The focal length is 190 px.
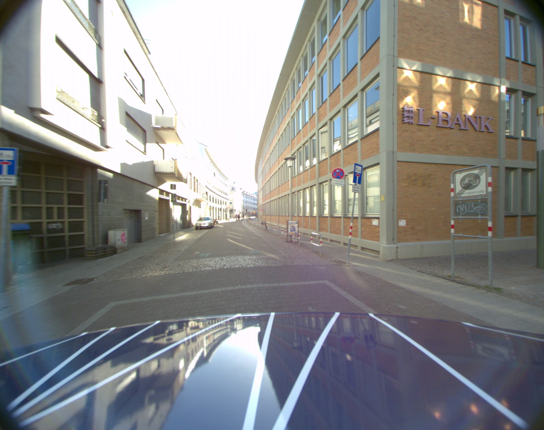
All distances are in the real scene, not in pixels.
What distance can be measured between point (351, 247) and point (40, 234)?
1140 cm

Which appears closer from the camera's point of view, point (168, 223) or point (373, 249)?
point (373, 249)

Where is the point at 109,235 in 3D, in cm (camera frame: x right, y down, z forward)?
(-682, 78, 795)

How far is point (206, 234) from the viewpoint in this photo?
16569 millimetres

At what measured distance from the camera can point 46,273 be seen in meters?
5.89

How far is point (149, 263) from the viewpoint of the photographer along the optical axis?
7.05 m

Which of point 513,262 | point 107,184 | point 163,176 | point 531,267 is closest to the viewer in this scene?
point 531,267

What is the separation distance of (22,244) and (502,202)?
16.5 meters

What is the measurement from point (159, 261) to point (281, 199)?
14.3m

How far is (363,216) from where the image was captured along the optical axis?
7.86m

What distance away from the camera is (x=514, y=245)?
7.63 metres

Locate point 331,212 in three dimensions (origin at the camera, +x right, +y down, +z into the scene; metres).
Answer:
(3.13, -0.25, 10.27)

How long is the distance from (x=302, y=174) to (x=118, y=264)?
453 inches

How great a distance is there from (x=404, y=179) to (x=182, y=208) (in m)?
21.9

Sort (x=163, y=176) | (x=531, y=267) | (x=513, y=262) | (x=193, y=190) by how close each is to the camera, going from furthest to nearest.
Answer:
1. (x=193, y=190)
2. (x=163, y=176)
3. (x=513, y=262)
4. (x=531, y=267)

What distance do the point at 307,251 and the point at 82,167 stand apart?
9556 millimetres

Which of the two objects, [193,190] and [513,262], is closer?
[513,262]

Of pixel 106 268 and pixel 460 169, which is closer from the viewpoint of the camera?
pixel 106 268

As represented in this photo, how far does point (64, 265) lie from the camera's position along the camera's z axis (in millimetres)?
6787

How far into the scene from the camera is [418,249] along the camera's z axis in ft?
22.1

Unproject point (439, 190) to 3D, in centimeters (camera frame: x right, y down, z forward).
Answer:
(613, -98, 703)

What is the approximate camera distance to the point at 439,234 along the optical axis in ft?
23.3

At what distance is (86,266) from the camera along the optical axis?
6747 mm
